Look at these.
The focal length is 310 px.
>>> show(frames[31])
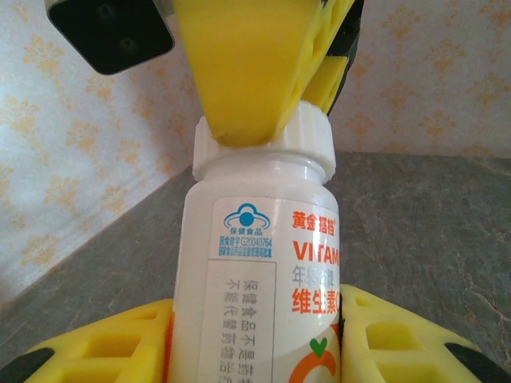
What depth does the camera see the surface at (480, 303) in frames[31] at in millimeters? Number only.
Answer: 306
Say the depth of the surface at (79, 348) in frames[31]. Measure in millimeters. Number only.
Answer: 62
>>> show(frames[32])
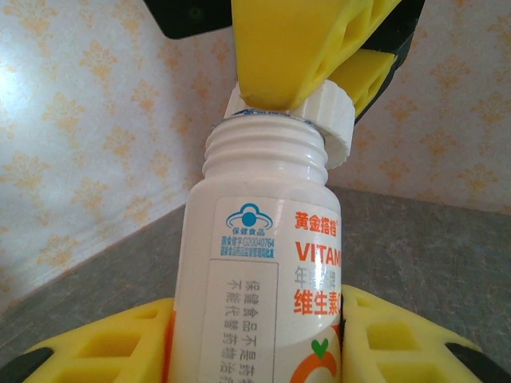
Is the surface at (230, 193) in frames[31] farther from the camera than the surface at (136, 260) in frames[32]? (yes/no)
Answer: No
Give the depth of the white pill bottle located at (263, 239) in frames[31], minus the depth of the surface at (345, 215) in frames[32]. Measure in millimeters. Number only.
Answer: -485
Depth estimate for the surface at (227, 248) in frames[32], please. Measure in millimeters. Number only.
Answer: 67
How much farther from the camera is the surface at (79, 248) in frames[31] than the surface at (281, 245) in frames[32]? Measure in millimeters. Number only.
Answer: 455
